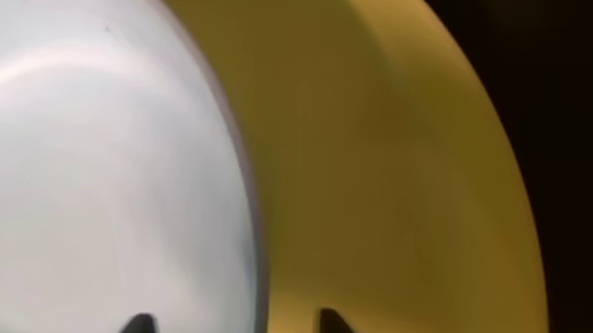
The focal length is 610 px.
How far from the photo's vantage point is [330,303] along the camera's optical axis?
12.6 centimetres

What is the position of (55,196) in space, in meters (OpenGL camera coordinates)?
(-0.058, -0.007, -0.142)

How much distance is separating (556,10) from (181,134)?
0.265 ft

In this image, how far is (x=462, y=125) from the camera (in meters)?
0.111

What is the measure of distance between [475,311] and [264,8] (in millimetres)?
71

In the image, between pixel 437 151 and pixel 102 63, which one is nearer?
pixel 437 151

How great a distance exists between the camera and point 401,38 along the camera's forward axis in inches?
4.47

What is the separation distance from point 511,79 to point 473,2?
18mm

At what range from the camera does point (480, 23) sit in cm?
12.8

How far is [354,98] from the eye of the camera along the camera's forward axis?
4.79 inches

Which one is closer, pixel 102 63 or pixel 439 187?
pixel 439 187

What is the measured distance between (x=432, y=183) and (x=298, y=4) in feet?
0.143

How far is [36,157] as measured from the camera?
0.467ft

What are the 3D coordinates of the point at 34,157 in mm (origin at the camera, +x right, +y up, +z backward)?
(-64, 2, -142)

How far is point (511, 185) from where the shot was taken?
4.25 inches

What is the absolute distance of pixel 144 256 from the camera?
136 mm

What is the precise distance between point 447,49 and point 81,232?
0.295ft

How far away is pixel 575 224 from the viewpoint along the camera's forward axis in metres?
0.124

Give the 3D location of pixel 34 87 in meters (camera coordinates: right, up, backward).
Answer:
(-0.063, 0.019, -0.141)
